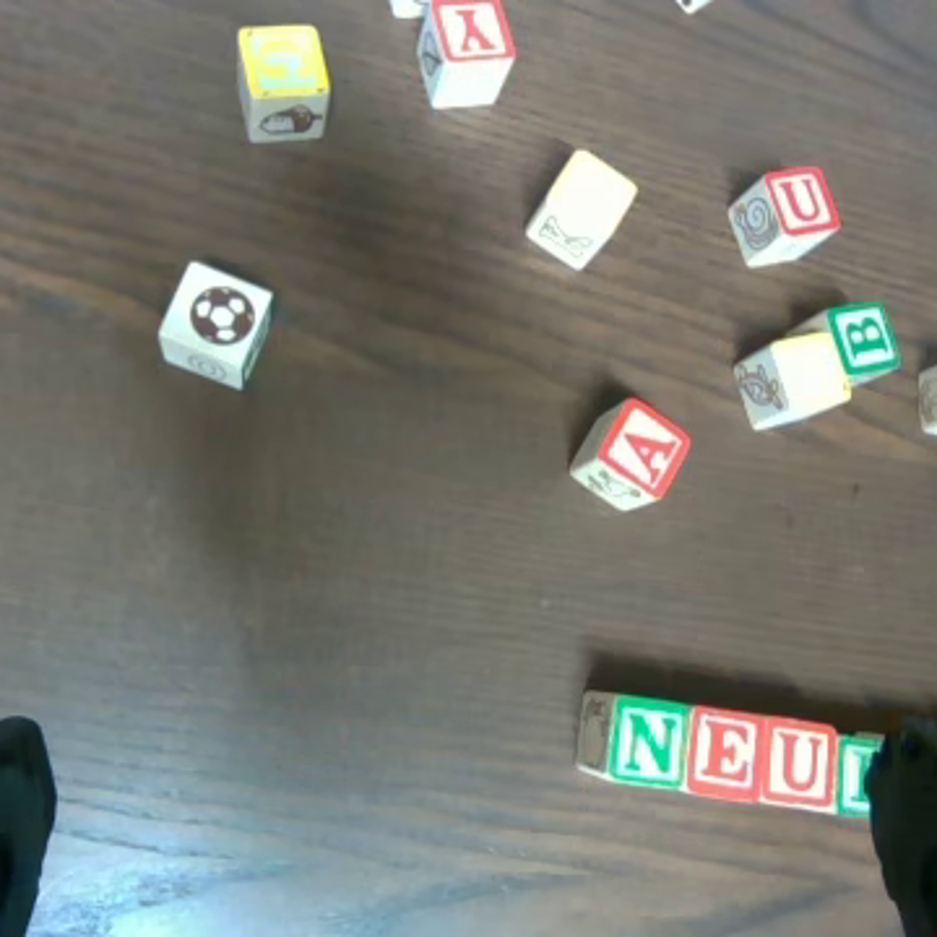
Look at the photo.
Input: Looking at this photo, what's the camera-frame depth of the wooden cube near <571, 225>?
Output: ~0.339 metres
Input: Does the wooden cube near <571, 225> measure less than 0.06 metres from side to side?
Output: yes
